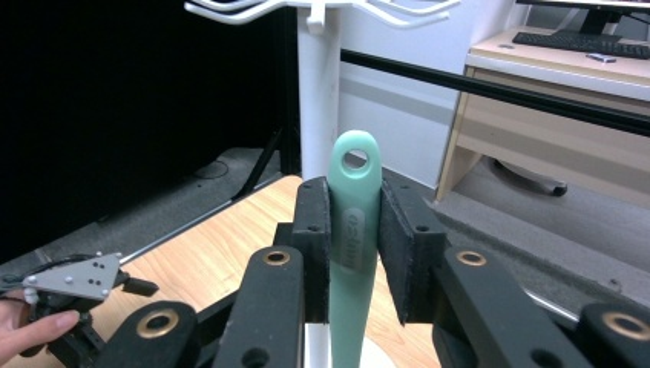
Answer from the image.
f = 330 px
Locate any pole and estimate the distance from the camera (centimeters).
(318, 92), 15 cm
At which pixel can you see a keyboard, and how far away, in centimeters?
(583, 42), 129 cm
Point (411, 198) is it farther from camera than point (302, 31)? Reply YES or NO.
NO
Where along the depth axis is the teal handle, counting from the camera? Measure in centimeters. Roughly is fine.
11 cm
